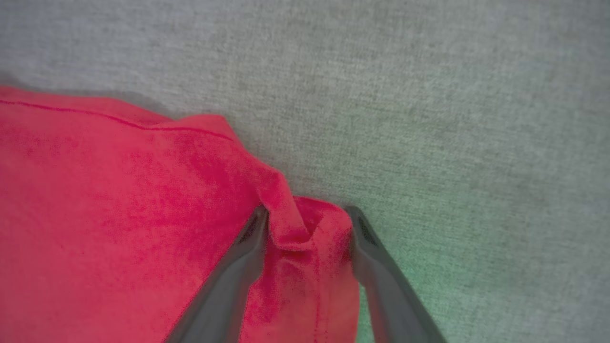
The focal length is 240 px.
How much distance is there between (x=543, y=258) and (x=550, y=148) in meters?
0.04

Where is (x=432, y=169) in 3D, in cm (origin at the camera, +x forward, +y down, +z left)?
(9.0, -0.1, -5.0)

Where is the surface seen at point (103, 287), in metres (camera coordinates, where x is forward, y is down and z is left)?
(0.104, 0.053, 0.091)

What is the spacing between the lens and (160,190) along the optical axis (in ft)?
0.32

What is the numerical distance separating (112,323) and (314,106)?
135 millimetres

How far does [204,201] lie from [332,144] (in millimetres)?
57

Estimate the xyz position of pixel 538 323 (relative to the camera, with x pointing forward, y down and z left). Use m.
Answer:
(0.093, 0.064, -0.098)

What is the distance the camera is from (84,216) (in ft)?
0.33

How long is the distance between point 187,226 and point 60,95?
3.23 inches

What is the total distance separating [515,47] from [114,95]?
0.16 meters

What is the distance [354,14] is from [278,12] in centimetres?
3.0

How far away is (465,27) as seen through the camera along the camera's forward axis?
0.09 m

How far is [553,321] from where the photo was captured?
0.09m

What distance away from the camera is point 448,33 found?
0.284 ft

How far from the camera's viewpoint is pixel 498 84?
0.09 metres

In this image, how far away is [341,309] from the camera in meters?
0.09

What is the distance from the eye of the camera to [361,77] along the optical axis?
0.294ft

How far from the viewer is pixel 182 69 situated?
9.5cm
